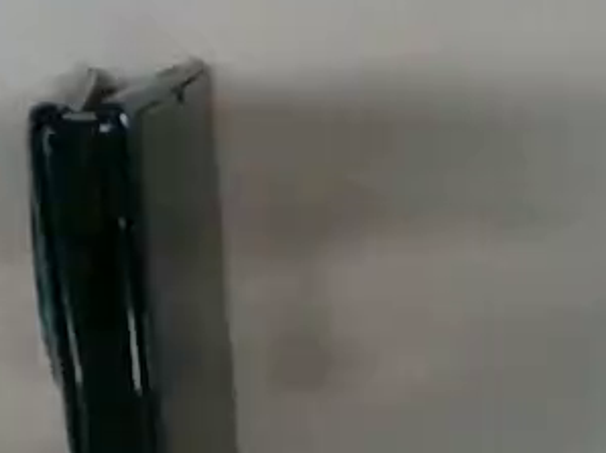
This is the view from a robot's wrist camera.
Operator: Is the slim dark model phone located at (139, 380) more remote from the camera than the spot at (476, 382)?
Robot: nope
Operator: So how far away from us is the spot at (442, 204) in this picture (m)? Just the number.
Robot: 0.167
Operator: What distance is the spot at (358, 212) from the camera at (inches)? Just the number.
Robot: 6.5
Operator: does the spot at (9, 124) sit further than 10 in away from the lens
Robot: nope
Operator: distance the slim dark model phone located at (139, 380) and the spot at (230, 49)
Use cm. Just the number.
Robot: 7.9
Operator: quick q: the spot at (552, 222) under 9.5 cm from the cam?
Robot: nope
